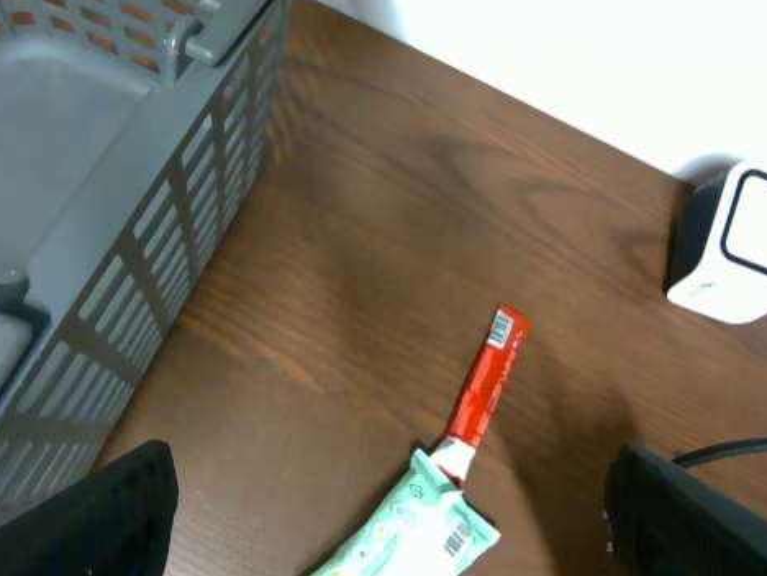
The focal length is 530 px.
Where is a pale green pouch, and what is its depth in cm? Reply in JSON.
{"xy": [425, 535], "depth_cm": 36.8}
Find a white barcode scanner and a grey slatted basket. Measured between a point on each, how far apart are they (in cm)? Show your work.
White barcode scanner: pixel (741, 225), depth ≈ 45.6 cm
Grey slatted basket: pixel (64, 118), depth ≈ 42.0 cm
Offset across the image ≈ 56.9 cm
Depth offset = 45.6 − 42.0 = 3.6 cm
Distance = √(offset across the image² + depth offset²) = √(56.9² + 3.6²) = 57.0 cm
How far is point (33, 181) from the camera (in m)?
0.399
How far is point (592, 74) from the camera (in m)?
0.492
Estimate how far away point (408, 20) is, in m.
0.521
